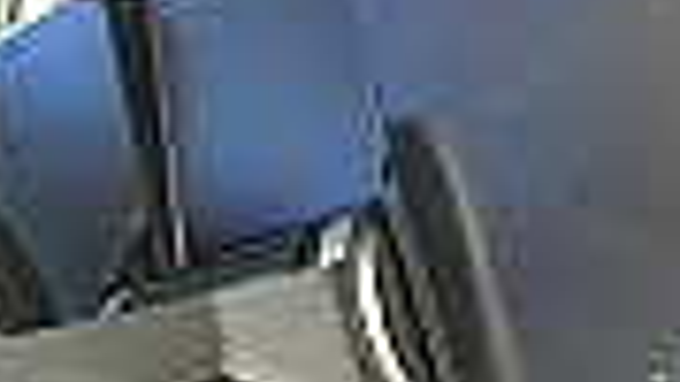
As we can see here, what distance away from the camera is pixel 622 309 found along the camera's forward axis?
34.5 centimetres

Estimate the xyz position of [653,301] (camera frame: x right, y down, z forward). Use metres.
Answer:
(0.163, 0.057, 0.339)

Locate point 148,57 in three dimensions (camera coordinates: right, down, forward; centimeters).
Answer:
(-14.4, -10.1, 57.1)

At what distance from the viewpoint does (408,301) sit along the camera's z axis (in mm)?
360

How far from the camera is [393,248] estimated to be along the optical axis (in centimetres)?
36.3

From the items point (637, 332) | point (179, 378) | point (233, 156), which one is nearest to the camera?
point (179, 378)

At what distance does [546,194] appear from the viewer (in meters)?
0.375

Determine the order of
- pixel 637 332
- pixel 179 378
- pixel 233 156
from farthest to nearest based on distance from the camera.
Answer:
1. pixel 233 156
2. pixel 637 332
3. pixel 179 378

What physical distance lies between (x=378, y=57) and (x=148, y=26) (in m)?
0.227

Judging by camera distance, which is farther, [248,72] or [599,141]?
[248,72]

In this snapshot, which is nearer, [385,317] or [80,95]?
[385,317]

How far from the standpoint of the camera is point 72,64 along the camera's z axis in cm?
56.4

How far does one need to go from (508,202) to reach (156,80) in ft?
1.019

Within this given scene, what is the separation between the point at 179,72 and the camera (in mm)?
563

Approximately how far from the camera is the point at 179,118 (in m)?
0.555

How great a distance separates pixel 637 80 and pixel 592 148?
0.044 metres

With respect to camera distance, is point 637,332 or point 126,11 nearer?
point 637,332

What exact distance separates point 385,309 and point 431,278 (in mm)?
46

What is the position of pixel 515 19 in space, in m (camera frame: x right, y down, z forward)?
(0.103, -0.100, 0.403)

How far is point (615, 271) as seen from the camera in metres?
0.351

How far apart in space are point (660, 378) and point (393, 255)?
0.152 metres

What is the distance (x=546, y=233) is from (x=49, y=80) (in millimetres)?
402

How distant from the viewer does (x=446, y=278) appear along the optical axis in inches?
14.93
